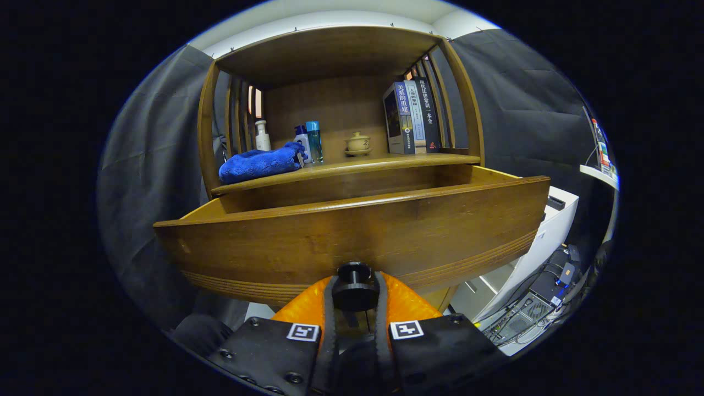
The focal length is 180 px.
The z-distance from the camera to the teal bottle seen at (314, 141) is 52.0 centimeters.
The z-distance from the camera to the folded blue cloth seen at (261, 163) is 31.1 centimeters.
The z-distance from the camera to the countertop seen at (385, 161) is 30.3 centimeters.
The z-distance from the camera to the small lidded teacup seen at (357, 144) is 53.8 centimeters.
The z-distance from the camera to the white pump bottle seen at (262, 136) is 48.5 centimeters.
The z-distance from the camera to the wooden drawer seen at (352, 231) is 13.2 centimeters.
